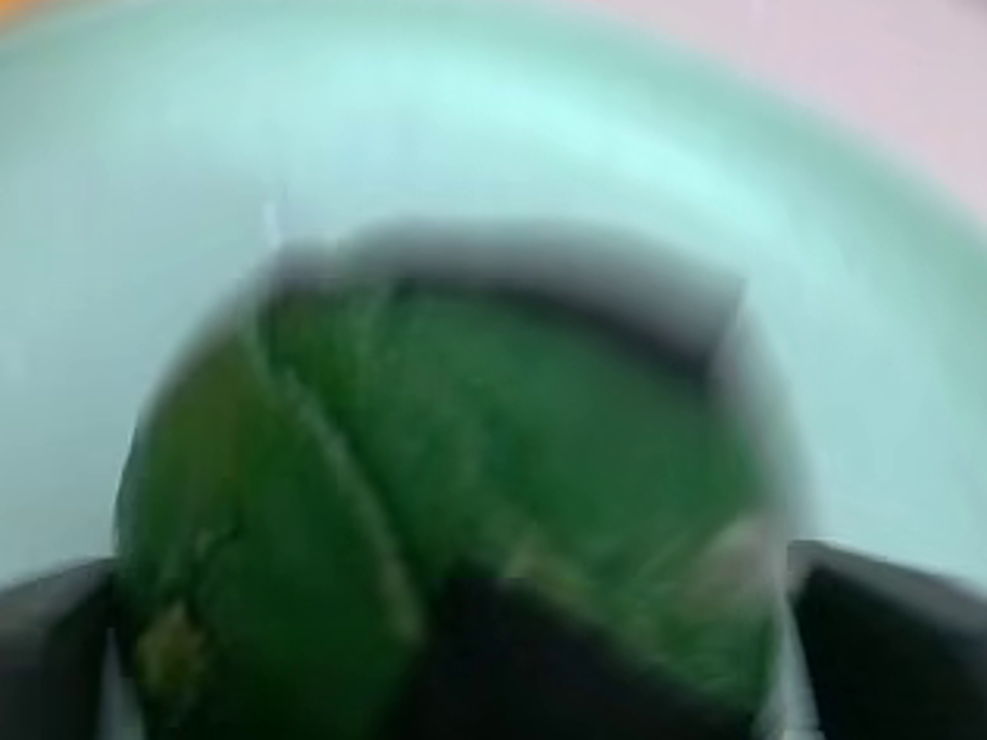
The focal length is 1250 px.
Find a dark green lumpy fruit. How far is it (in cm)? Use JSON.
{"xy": [416, 416], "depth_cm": 8.4}
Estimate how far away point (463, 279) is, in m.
0.097
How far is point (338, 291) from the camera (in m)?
0.094
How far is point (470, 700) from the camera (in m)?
0.079
